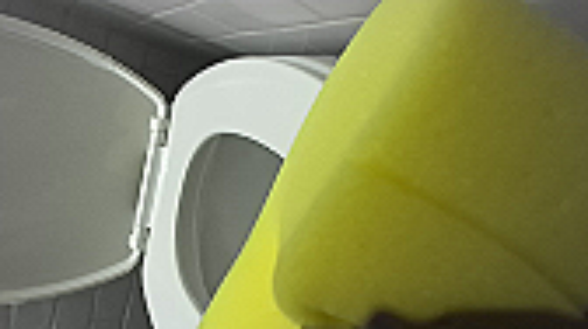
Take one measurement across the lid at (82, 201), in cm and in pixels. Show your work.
Actual size ≈ 34.3 cm
Edges: (82, 47), (82, 285)
Apparent size = 285 - 47 = 238 px
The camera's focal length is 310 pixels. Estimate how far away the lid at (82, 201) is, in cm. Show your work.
Distance = focal length · actual size / apparent size = 310 · 34.3 / 238 = 44.7 cm
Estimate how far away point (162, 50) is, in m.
0.647
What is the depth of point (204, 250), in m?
0.487
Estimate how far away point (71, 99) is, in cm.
42.8
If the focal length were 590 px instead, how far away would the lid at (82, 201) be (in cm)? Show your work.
Distance = focal length · actual size / apparent size = 590 · 34.3 / 238 = 85.0 cm
